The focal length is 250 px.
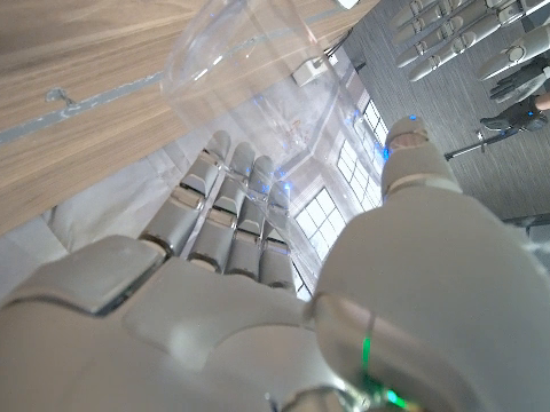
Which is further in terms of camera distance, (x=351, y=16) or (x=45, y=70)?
(x=351, y=16)

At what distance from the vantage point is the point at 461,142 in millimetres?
1810

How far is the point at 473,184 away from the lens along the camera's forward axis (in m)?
1.901

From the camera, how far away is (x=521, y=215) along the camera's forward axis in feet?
6.012

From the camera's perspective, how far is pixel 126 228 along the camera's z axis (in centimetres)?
45.2

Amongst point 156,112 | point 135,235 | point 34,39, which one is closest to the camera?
point 34,39

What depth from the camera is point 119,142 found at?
35.7 centimetres

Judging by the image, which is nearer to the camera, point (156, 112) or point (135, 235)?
point (156, 112)

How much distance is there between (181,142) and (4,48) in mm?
417

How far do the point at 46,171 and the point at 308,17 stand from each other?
440 millimetres

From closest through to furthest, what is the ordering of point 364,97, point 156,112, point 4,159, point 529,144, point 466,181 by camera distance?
point 4,159 < point 156,112 < point 364,97 < point 529,144 < point 466,181

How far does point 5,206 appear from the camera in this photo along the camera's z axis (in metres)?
0.289

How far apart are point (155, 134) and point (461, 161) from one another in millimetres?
2081

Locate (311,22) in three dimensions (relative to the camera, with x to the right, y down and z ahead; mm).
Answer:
(63, -304, 471)

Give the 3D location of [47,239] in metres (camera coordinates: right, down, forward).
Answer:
(-0.366, 0.050, 0.387)

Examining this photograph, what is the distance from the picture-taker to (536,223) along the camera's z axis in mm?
1778

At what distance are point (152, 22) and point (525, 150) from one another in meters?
2.171

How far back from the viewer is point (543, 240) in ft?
5.457

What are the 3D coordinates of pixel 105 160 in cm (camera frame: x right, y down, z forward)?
(-26.0, -6.4, 37.7)

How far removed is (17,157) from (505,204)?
8.022 ft

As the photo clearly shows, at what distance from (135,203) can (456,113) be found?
6.540ft

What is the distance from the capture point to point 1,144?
0.197 metres

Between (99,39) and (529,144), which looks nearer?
(99,39)
